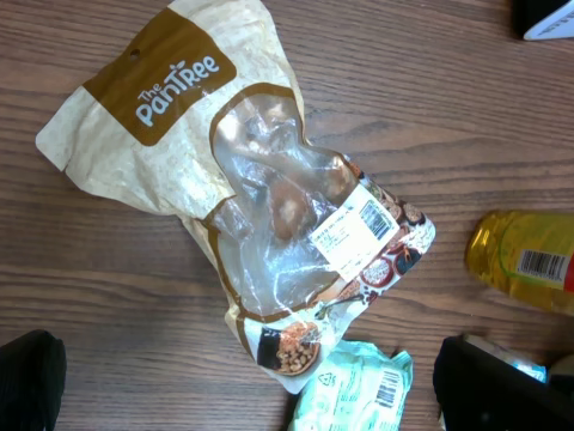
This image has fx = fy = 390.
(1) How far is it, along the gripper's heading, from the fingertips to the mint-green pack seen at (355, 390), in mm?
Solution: Roughly 110 mm ahead of the tips.
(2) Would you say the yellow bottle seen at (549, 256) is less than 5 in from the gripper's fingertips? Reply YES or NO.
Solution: NO
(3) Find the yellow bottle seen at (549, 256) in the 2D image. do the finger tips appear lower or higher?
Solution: The finger tips are lower in the 2D image.
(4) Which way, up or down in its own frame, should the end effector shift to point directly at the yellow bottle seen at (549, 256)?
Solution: To aim directly at the yellow bottle seen at (549, 256), the end effector must shift, in its own frame, down.
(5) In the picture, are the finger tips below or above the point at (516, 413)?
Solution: The finger tips appear above the point at (516, 413) in the picture.
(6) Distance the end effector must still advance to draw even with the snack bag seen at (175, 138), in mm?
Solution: Approx. 126 mm.
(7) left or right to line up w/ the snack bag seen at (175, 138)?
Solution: Easy: left.
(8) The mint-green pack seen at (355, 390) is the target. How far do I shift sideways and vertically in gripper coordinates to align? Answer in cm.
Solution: It's 7.3 cm right and 14.7 cm down in the gripper's frame.
